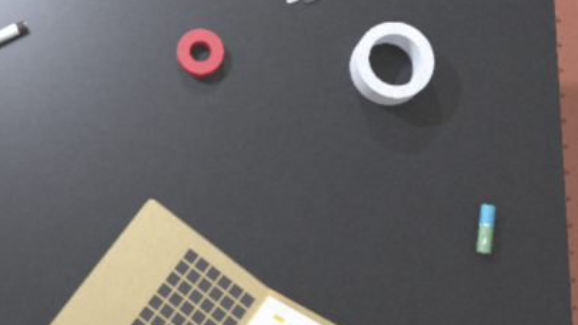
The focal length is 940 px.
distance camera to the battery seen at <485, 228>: 4.4 feet
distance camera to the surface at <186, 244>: 4.2 feet
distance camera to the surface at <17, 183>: 4.2 feet
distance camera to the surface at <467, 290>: 4.4 feet
